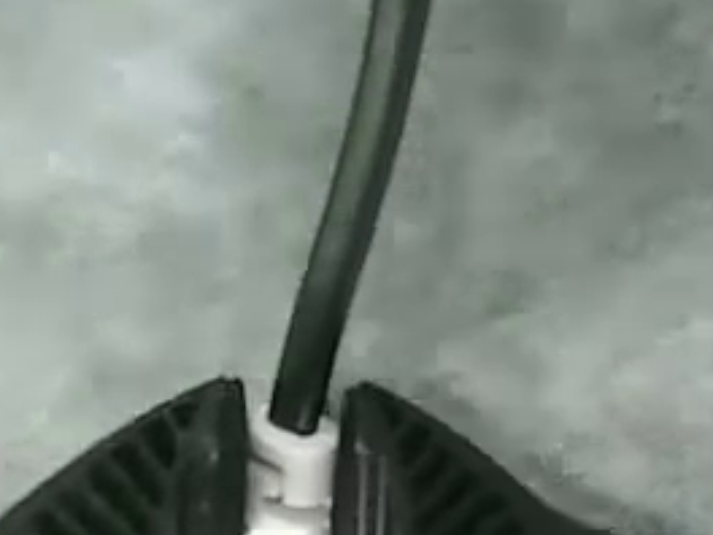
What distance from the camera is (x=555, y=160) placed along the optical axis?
133 millimetres

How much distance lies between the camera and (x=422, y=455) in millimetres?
121

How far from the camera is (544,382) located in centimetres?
14.4

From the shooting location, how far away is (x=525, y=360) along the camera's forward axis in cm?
14.3

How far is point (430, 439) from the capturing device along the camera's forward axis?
0.398 ft

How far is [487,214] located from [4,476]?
0.07 meters

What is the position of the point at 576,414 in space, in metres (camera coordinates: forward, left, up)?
(0.146, -0.026, -0.017)

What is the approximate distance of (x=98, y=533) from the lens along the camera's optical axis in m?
0.10

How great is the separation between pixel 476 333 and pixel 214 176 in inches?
1.38

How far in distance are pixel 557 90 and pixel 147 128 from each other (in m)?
0.04

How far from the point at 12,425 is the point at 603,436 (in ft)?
0.23

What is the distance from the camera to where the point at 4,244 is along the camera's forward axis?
14.2 cm

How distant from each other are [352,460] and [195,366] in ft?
0.10

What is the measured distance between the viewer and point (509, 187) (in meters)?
0.13

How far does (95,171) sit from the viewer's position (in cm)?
13.8

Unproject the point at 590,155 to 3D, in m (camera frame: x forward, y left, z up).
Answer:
(0.133, -0.025, 0.012)

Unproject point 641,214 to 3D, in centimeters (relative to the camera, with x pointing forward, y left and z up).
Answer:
(13.6, -3.1, 0.6)
